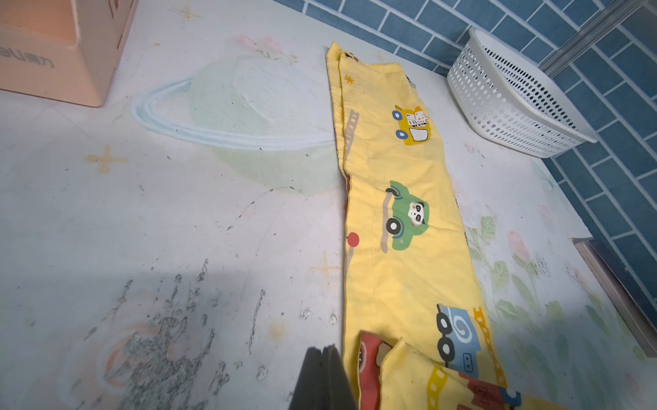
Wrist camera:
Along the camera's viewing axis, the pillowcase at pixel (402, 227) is 252 millimetres out.
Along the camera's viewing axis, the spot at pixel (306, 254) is 200 millimetres out.
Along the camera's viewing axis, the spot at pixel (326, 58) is 361 millimetres out.
